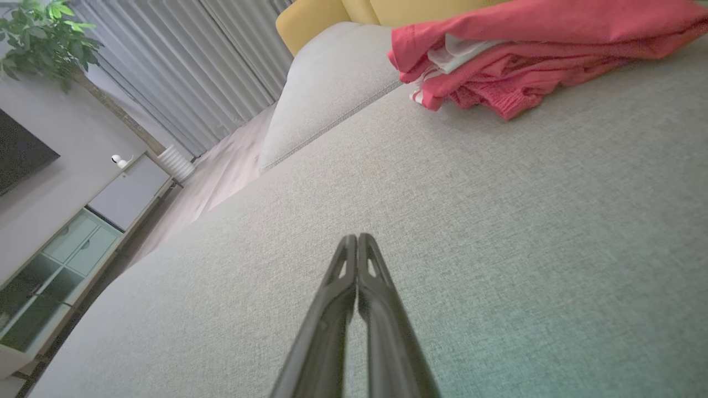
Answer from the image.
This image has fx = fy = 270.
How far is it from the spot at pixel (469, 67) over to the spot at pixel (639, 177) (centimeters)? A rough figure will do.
Best guess: 13 cm.

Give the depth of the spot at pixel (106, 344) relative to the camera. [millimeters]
339 mm or so.

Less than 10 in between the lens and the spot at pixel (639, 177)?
yes

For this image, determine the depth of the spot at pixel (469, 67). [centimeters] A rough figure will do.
20 cm.

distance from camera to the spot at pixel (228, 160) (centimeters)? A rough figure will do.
259 cm, roughly.

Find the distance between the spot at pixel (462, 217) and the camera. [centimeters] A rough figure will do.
It's about 18 cm away.

